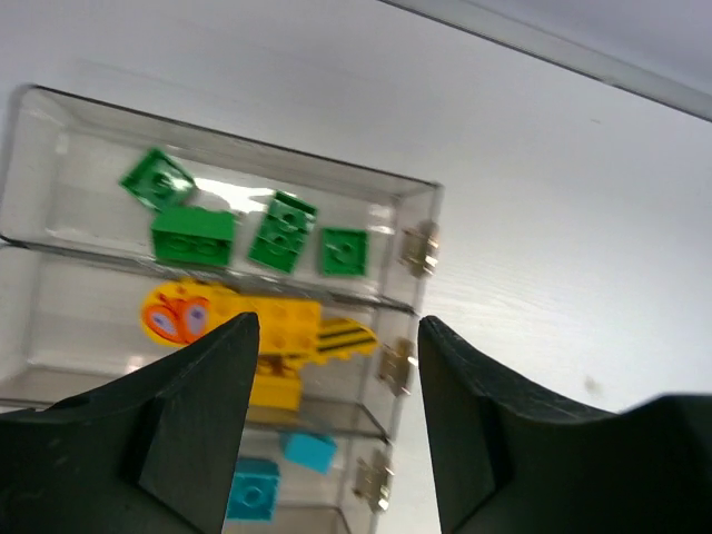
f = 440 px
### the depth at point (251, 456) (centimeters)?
roughly 30 cm

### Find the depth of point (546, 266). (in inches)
roughly 14 in

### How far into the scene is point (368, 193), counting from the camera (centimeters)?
roughly 31 cm

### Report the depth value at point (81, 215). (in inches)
roughly 11 in

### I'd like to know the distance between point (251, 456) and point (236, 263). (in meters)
roughly 0.13 m

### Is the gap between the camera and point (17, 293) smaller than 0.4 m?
yep

